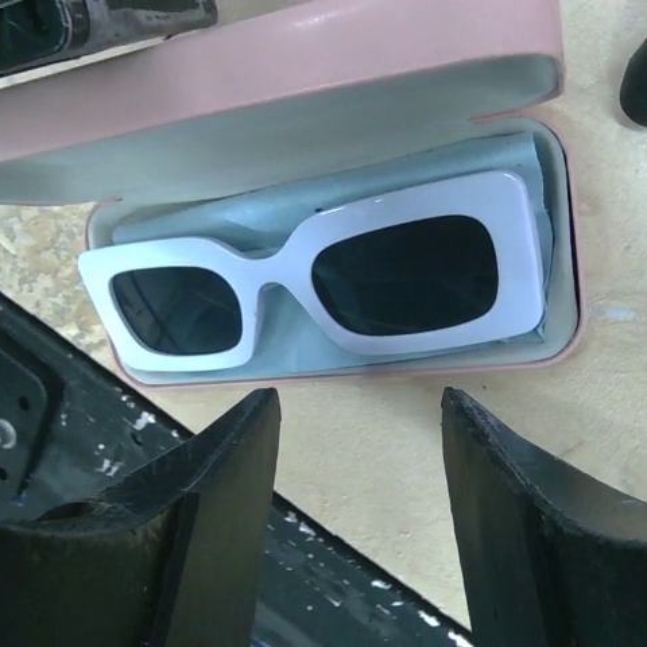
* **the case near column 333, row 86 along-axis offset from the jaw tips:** 1.5 centimetres
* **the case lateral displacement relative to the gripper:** 0.3 centimetres left
